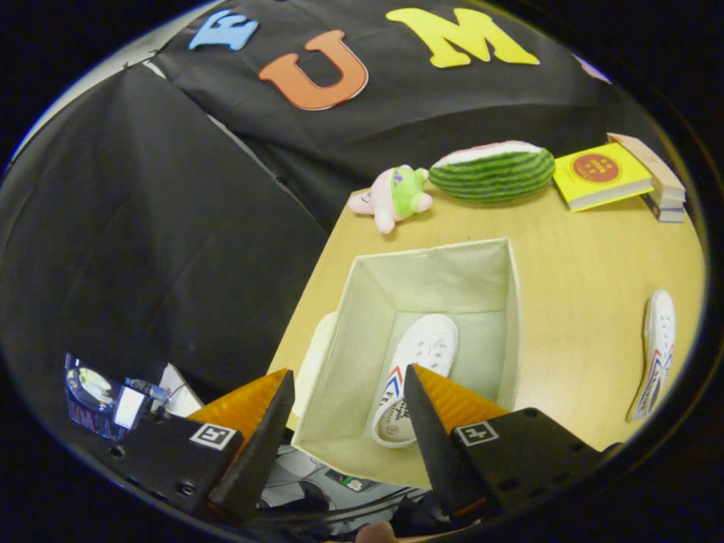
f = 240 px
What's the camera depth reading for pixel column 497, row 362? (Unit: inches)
11.2
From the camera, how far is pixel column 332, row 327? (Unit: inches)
10.7
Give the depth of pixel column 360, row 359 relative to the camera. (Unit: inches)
12.2
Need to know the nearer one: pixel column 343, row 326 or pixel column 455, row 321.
pixel column 343, row 326
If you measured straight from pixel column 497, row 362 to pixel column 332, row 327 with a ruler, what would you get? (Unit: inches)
9.5
